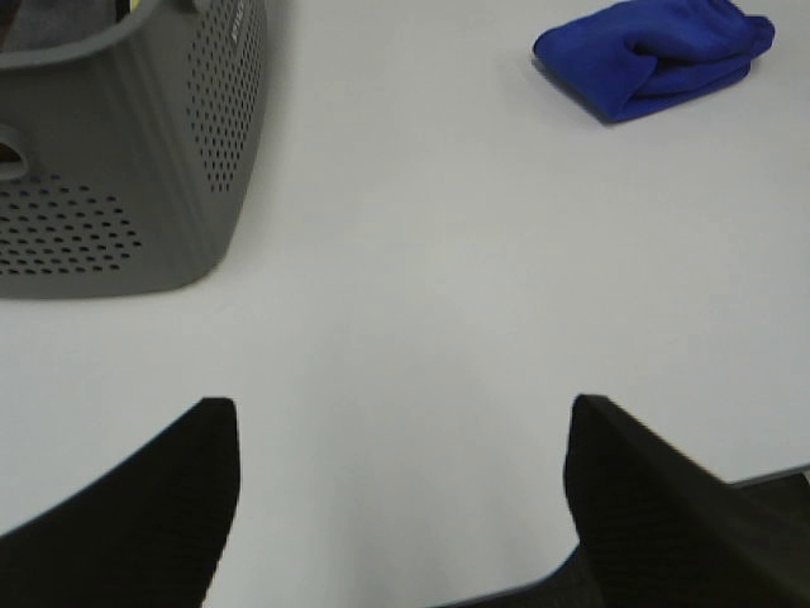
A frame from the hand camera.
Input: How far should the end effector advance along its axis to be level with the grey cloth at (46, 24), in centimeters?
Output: ~35.4 centimeters
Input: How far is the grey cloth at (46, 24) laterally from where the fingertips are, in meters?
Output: left by 0.233 meters
